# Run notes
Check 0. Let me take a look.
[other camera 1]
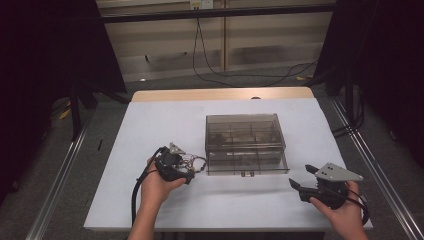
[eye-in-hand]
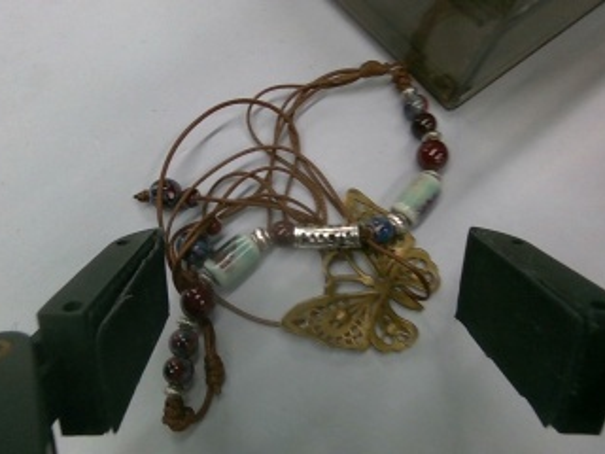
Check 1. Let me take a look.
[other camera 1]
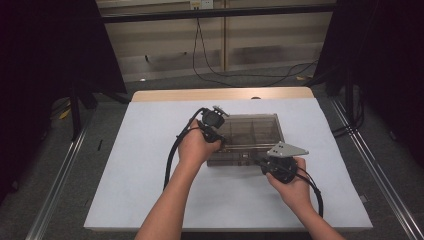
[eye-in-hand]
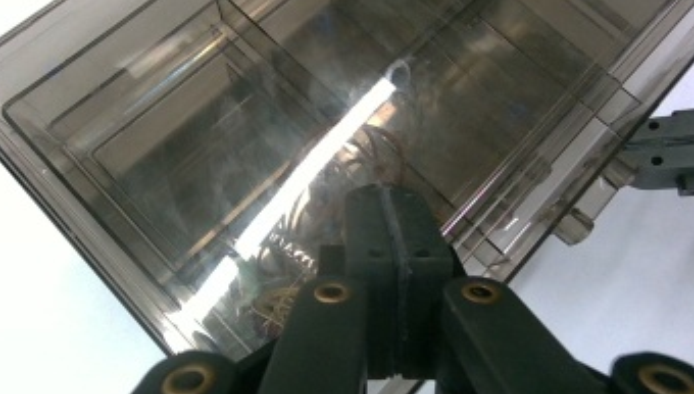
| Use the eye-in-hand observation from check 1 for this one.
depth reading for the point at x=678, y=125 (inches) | 6 |
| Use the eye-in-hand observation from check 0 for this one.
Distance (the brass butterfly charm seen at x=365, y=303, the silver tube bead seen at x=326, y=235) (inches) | 1 |
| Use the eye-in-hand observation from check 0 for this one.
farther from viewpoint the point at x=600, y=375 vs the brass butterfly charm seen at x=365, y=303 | brass butterfly charm seen at x=365, y=303 |
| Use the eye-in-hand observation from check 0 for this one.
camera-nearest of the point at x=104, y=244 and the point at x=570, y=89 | point at x=104, y=244 |
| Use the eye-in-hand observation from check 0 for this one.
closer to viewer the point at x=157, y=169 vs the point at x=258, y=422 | point at x=258, y=422 |
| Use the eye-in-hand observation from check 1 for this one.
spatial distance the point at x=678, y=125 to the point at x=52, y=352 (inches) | 10 |
